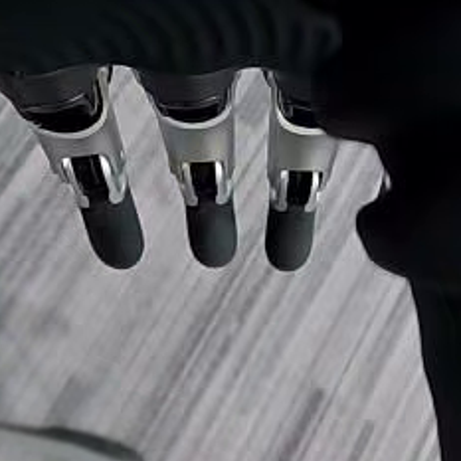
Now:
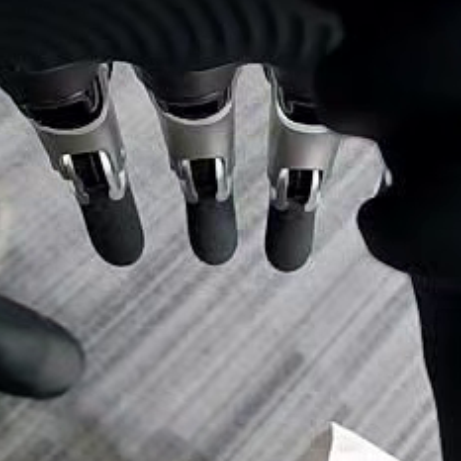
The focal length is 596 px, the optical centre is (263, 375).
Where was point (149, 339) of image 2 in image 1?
[187, 413]
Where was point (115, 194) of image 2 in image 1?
on the gripper
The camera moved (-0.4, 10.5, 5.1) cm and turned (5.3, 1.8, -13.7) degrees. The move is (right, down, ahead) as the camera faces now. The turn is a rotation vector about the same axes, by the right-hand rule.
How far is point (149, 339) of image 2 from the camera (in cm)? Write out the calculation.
In image 1: (187, 413)
Lens distortion: small
With the camera's turn undone = (187, 413) rotated by (-5.3, -1.8, 13.7) degrees = (154, 447)
Parallax in y = 447 - 339 = 108 px
Pixels from centre = 447 - 375 = 72 px
Depth = (focal length · move down - pixels from centre · move ahead) / parallax = (596 · 10.5 - 72 · 5.1) / 108 = (6258 - 367.2) / 108 = 5890.8 / 108 = 54.5 cm
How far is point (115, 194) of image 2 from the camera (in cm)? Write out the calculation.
In image 1: it moves with the camera, so can't triangulate
Depth by eye ≈ 15.8 cm
